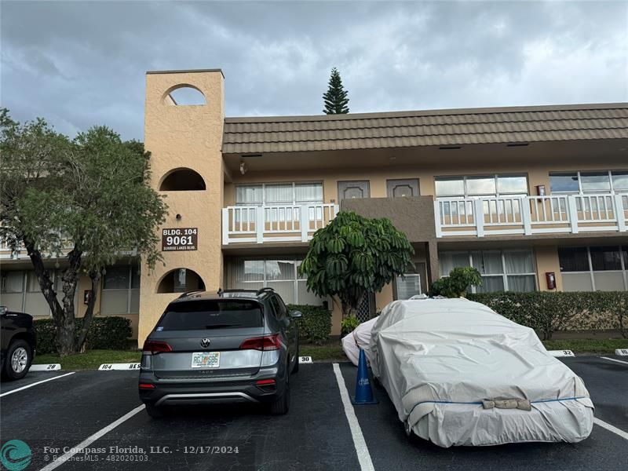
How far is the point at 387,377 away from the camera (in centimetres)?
512

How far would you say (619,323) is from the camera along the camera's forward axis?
448 inches

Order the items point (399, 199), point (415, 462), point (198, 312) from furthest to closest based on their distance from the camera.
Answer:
point (399, 199) → point (198, 312) → point (415, 462)

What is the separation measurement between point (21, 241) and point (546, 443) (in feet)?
43.8

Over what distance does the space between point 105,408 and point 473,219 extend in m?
10.9

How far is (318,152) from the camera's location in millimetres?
13148

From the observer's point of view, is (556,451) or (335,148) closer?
(556,451)

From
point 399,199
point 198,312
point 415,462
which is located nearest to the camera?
point 415,462

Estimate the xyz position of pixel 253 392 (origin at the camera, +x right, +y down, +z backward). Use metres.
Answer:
(-0.70, 1.83, -4.80)

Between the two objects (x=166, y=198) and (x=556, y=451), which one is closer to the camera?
(x=556, y=451)

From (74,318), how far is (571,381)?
38.0 feet

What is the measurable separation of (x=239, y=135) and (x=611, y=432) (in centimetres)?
1166

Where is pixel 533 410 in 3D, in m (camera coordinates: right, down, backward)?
(2.04, 1.62, -3.83)

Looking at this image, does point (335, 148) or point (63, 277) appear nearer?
point (63, 277)

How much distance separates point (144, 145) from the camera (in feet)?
42.7

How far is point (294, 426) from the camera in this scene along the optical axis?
4.98 metres

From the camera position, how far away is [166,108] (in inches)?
519

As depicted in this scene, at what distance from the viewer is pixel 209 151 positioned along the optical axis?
13055 mm

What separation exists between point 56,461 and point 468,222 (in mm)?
11620

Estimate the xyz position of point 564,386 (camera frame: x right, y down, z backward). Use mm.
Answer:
(2406, 1450, -3953)

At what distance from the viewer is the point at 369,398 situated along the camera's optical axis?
5.80 meters

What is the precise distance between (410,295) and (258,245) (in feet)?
17.3

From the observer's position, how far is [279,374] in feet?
16.6
